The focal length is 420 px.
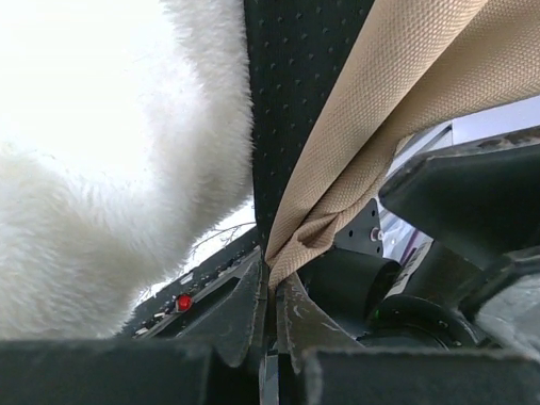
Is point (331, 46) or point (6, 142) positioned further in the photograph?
point (331, 46)

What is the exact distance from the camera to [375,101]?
120 millimetres

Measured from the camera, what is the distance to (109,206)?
10.1 cm

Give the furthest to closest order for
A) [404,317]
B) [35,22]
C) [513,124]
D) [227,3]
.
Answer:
[513,124], [404,317], [227,3], [35,22]

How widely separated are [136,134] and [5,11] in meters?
0.036

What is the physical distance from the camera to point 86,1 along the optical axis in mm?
98

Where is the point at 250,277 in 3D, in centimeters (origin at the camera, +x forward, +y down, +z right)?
(12.4, 2.3, -0.6)

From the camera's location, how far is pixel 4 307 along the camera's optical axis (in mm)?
82

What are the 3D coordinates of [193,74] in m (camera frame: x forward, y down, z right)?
(0.120, -0.037, -0.022)

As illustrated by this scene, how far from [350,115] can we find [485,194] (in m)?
0.046

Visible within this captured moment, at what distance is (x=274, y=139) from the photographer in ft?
0.470

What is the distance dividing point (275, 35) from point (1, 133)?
8.2cm

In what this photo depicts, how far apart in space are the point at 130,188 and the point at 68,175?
16mm

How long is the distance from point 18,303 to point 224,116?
76 millimetres

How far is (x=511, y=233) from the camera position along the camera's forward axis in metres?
0.103

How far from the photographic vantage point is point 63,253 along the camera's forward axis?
0.092m

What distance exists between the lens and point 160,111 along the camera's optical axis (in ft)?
0.364

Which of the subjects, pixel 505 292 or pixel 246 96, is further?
pixel 246 96

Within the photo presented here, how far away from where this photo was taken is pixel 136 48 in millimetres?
106

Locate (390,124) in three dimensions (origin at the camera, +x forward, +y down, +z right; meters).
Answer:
(0.131, -0.025, 0.038)

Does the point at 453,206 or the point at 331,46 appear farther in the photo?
the point at 331,46

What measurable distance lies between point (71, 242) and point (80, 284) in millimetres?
11

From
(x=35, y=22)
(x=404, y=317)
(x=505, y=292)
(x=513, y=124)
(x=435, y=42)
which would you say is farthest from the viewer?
(x=513, y=124)
